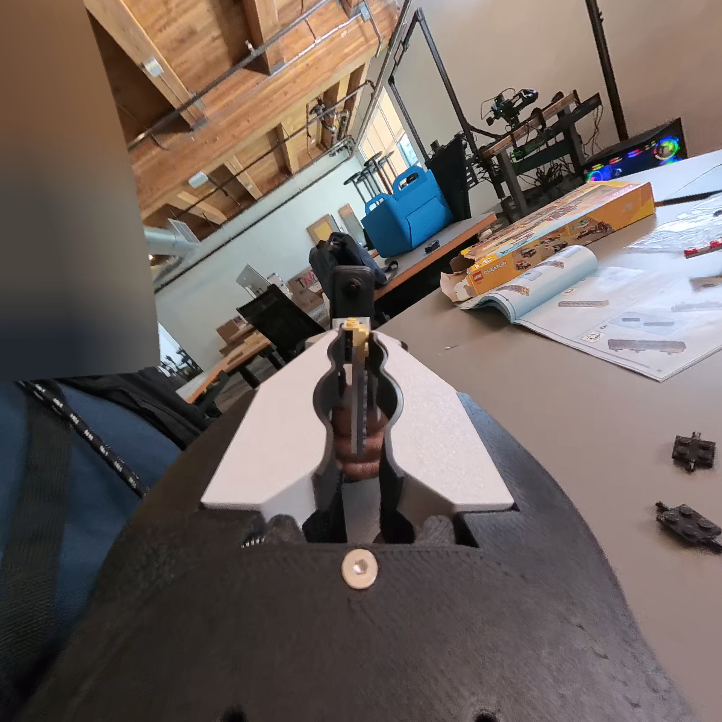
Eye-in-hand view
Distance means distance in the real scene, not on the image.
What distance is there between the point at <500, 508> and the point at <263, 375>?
~496.7 cm
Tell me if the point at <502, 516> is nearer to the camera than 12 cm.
yes
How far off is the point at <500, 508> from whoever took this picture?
~6.5 cm
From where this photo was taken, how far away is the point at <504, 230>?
~63.2 cm
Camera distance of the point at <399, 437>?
~8.0 cm
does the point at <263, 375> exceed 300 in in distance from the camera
no
